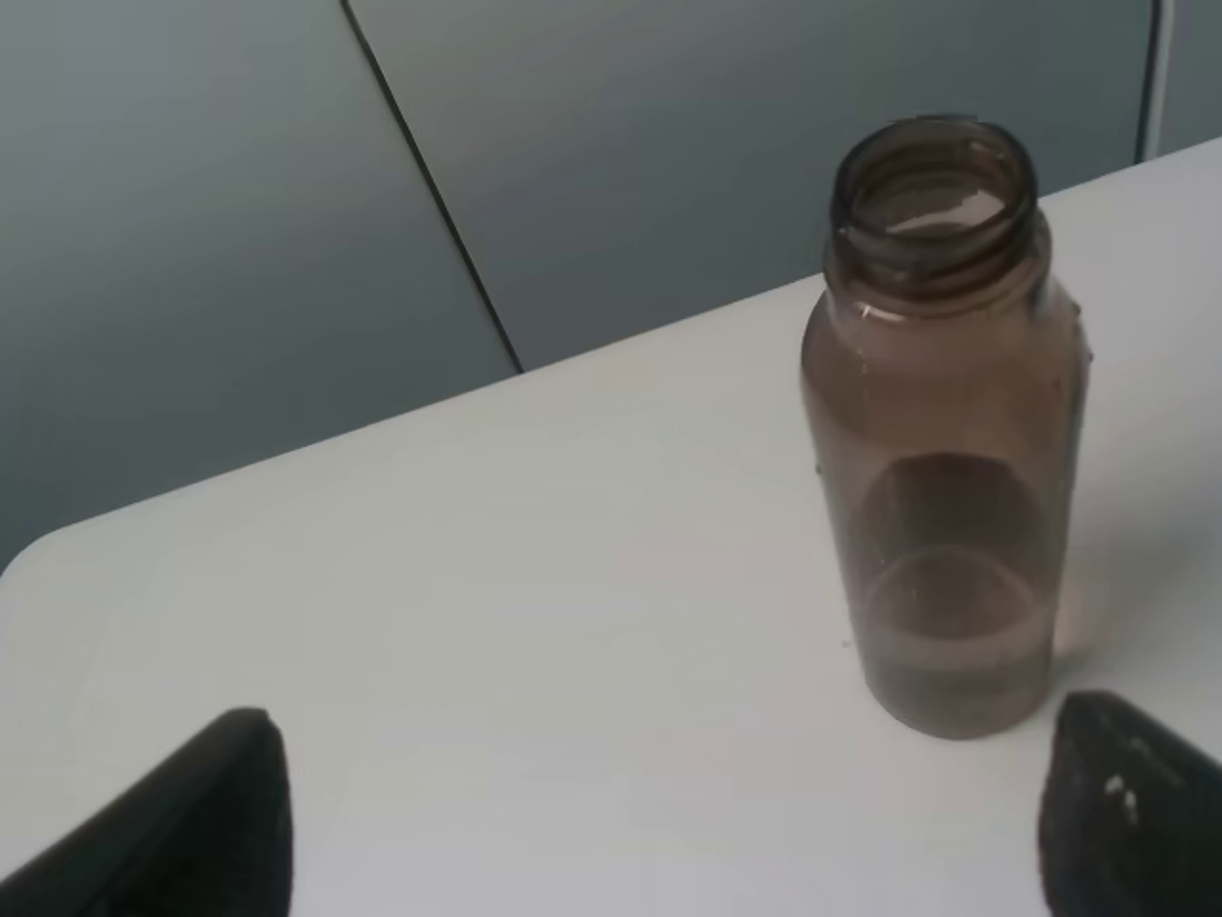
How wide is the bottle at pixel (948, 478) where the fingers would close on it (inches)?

2.6 inches

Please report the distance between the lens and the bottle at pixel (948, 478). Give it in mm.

271 millimetres

